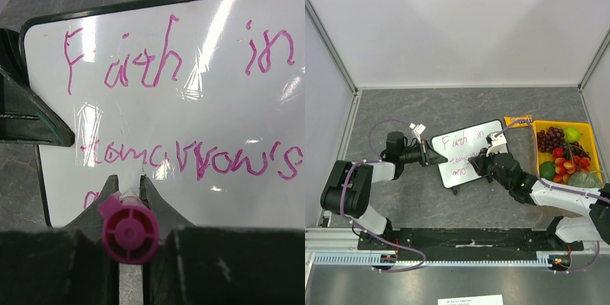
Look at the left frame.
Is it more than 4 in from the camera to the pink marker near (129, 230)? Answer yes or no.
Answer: no
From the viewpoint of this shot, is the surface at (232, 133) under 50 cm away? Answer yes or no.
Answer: yes
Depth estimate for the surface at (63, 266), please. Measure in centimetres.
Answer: 3 cm from the camera.
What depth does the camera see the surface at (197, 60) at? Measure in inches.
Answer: The camera is 7 in from the surface at (197, 60).
